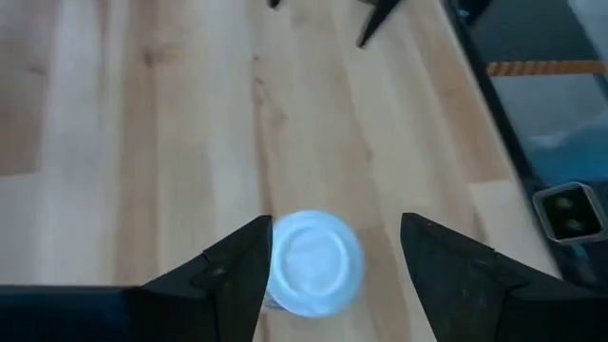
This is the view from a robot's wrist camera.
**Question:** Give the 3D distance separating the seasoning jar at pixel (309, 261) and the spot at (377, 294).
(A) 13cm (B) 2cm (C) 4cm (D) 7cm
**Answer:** (A) 13cm

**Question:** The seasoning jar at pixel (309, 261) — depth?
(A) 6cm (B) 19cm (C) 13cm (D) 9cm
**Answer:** (C) 13cm

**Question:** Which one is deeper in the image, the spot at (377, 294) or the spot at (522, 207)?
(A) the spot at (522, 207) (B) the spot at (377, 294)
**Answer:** (A) the spot at (522, 207)

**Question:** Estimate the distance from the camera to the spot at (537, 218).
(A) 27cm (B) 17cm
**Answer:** (A) 27cm

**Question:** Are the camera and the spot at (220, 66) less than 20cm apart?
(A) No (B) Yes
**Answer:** (A) No

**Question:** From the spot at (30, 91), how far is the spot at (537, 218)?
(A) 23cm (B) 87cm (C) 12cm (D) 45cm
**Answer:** (D) 45cm

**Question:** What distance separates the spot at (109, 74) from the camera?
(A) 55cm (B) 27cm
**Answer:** (B) 27cm

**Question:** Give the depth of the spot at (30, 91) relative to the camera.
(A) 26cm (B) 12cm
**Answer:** (A) 26cm

